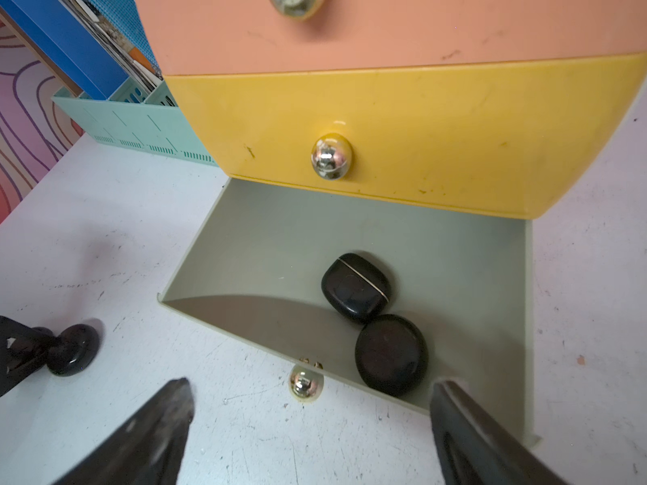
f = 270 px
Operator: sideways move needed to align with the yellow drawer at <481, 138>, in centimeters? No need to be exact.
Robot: 7 centimeters right
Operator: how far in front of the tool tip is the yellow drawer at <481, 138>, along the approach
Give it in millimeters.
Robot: Roughly 66 millimeters
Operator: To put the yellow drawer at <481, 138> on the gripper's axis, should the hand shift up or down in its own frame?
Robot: Up
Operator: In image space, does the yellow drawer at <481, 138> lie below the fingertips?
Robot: No
